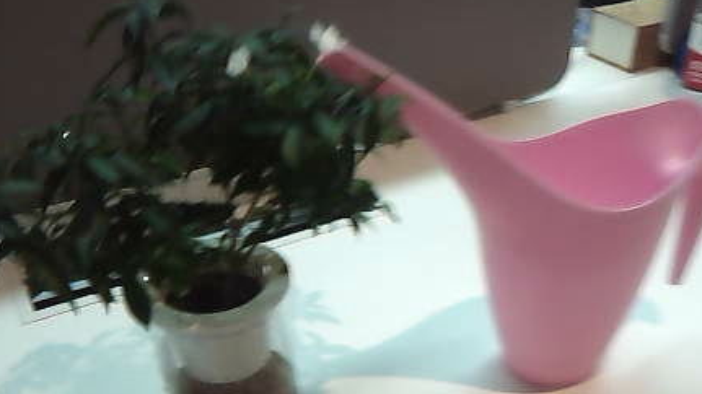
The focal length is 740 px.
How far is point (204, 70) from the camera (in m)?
0.387
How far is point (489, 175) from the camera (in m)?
0.479
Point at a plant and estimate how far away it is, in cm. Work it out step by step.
Position in the image: (232, 116)
Opposite edges: (134, 315), (205, 29)
Apparent span = sqrt((205 - 134)^2 + (315 - 29)^2) = 295 px
Physical span ≈ 16.1 cm
Distance from the camera = focal length * physical span / apparent span = 740 * 16.1 / 295 = 40.4 cm
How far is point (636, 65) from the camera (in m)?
1.215
